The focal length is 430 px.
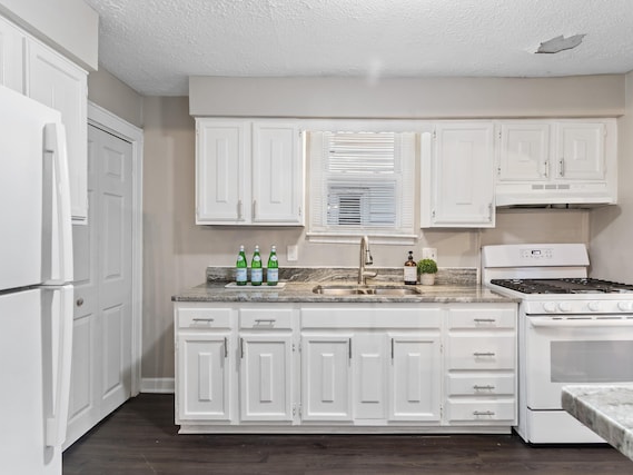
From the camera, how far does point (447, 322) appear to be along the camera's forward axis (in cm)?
262

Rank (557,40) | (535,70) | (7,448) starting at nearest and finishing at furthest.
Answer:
1. (7,448)
2. (557,40)
3. (535,70)

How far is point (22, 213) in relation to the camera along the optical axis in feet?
3.87

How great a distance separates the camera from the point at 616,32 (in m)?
2.29

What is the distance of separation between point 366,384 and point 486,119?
1994 millimetres

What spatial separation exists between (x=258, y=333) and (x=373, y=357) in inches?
28.5

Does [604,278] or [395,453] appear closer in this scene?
[395,453]

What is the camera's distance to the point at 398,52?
2.59 meters

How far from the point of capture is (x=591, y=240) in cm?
319

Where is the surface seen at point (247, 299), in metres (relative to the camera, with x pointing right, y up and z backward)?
(-0.42, -0.38, -2.62)

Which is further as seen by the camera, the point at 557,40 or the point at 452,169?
the point at 452,169

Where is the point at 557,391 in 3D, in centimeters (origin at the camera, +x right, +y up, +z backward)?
(144, -91, -249)

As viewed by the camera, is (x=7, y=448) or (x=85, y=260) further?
(x=85, y=260)

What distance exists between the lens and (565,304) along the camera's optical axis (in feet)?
8.13

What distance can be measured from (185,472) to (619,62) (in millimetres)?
3579

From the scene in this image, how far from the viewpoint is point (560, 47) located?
2.47 metres

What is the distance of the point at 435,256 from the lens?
3.27 metres

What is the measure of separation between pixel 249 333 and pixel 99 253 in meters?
1.18

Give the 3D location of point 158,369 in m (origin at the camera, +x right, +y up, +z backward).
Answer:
(-1.26, -1.06, -3.45)

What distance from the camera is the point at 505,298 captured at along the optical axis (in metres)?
2.59

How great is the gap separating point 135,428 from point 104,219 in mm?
1397

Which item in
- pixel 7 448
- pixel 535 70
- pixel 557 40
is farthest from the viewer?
pixel 535 70

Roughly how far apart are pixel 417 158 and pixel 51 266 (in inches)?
104
